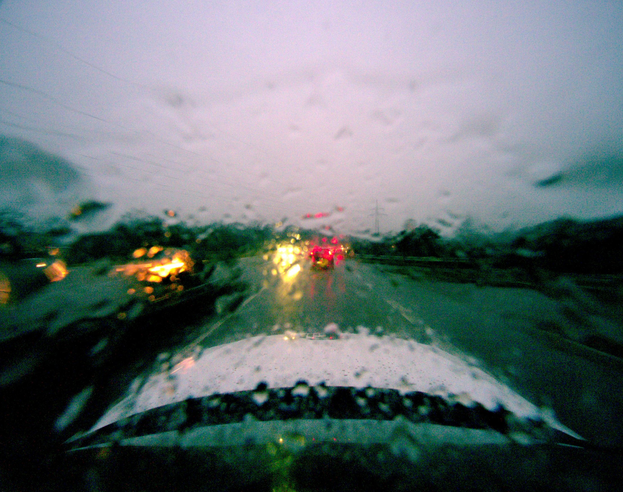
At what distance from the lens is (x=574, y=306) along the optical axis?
6.17 metres

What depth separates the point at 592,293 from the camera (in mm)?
8809

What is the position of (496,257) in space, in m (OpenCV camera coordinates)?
(15.92, 1.09, 20.55)

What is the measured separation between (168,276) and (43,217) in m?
8.50

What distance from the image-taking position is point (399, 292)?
302 inches

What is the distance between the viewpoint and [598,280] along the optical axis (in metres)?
9.58

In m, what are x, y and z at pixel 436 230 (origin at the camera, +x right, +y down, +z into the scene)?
(14.23, -1.61, 27.60)

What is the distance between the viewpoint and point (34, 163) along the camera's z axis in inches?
105

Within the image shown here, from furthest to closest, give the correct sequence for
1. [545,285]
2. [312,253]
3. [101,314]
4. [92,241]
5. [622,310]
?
[92,241], [312,253], [545,285], [622,310], [101,314]

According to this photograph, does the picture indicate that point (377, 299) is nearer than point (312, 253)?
Yes

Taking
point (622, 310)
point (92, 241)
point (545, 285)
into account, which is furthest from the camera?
point (92, 241)

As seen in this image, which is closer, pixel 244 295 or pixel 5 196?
pixel 5 196

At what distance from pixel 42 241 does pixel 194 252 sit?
401 inches

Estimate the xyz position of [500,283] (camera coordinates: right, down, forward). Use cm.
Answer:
(781, 164, 986)

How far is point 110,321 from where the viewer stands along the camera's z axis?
12.7 ft

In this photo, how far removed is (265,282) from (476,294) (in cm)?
744

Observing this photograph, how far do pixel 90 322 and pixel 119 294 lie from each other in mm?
4945

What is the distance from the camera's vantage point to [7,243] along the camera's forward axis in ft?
48.2

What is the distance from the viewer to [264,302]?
6.38 metres

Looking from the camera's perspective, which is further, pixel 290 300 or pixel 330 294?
pixel 330 294

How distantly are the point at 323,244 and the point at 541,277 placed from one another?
405 inches

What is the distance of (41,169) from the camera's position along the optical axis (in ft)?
8.89

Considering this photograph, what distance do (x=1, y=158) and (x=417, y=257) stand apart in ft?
67.1
